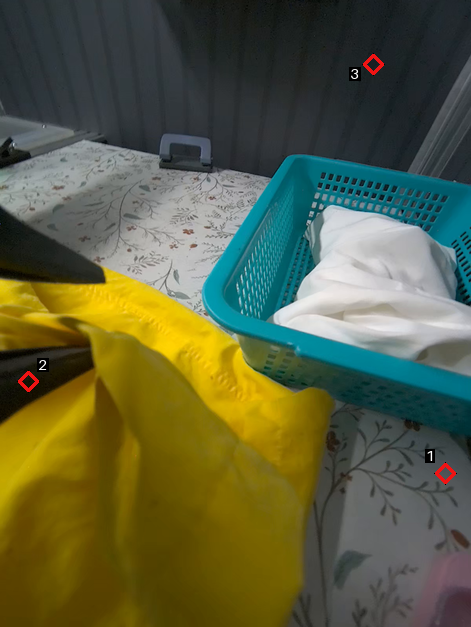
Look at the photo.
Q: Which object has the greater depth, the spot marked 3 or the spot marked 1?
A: the spot marked 3
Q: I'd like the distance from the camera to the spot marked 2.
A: 6.2 cm
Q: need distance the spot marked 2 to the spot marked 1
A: 26.4 cm
